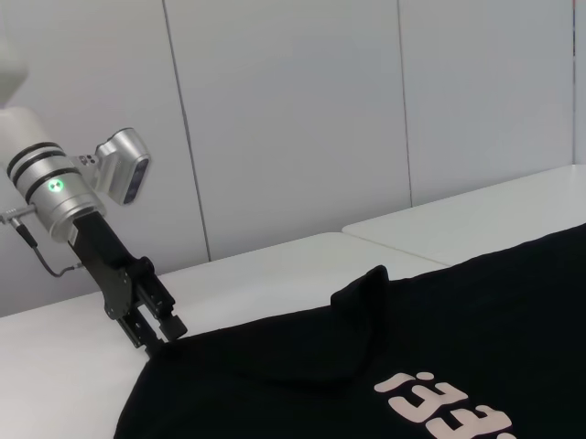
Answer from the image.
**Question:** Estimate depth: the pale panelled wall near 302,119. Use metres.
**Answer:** 0.917 m.

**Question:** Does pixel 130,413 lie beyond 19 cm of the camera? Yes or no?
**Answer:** Yes.

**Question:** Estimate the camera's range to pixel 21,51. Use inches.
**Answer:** 29.2 in.

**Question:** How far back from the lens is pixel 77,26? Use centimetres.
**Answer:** 76.4 cm.

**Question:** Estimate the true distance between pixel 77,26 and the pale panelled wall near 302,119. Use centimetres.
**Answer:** 35.7 cm.

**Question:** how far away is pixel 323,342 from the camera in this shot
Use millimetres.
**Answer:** 518 mm.

